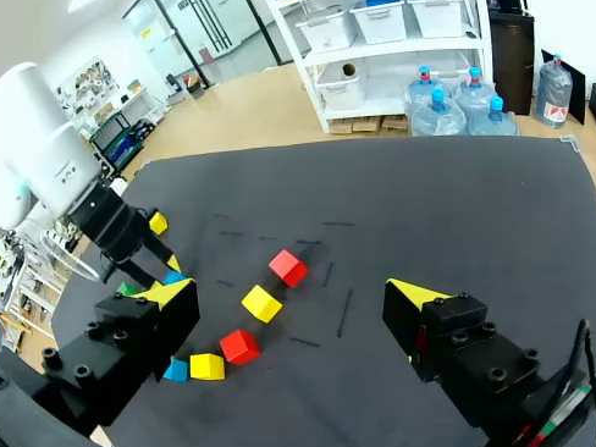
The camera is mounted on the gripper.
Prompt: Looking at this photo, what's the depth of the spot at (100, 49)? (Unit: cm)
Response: The range from the camera to the spot at (100, 49) is 292.8 cm.

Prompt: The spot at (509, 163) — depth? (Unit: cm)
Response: The spot at (509, 163) appears at a camera distance of 27.9 cm.

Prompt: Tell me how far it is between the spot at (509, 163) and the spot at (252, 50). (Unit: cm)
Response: The distance from the spot at (509, 163) to the spot at (252, 50) is 401.6 cm.

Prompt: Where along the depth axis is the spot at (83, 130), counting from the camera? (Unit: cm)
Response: The spot at (83, 130) is at a depth of 314.7 cm.

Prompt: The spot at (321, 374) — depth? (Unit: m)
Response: The spot at (321, 374) is at a depth of 0.239 m.

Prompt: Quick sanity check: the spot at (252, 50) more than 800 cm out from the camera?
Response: No

